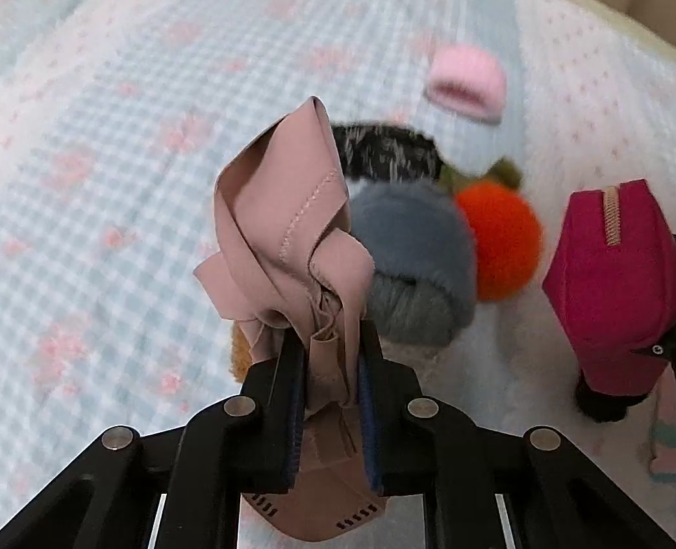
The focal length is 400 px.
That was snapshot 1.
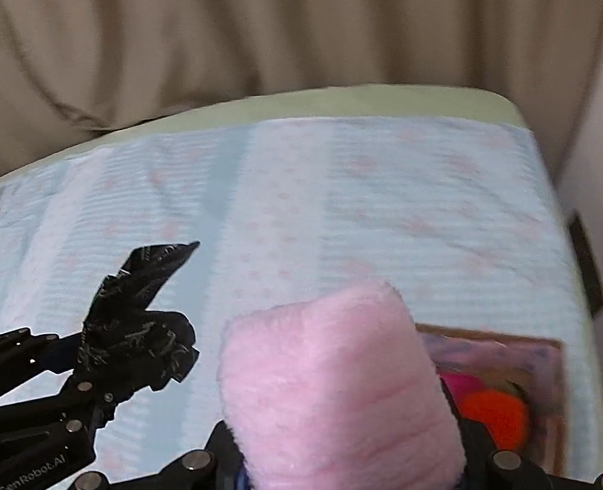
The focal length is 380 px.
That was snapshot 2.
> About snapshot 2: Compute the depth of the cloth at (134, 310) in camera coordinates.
It's roughly 6 in from the lens.
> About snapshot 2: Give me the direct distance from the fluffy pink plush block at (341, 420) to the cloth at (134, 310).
They're about 5 in apart.
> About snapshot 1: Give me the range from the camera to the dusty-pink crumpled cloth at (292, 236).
Depth: 4 in.
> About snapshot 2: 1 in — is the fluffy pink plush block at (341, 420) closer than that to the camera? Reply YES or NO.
NO
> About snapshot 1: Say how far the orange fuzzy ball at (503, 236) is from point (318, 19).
Straight line: 12 in.
